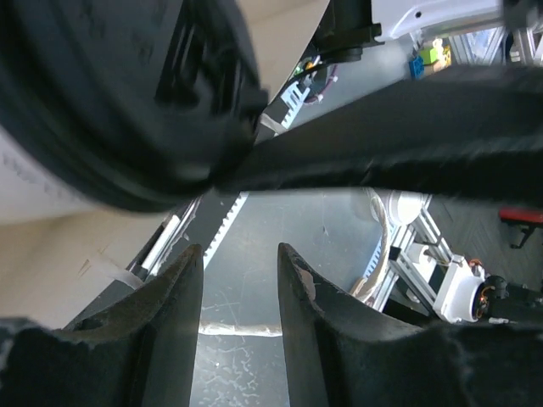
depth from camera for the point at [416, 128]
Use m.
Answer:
0.072 m
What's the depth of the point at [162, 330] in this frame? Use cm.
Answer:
7.2 cm
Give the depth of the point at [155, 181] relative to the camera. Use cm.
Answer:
7.7 cm
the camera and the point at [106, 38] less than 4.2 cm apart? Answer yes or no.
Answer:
no
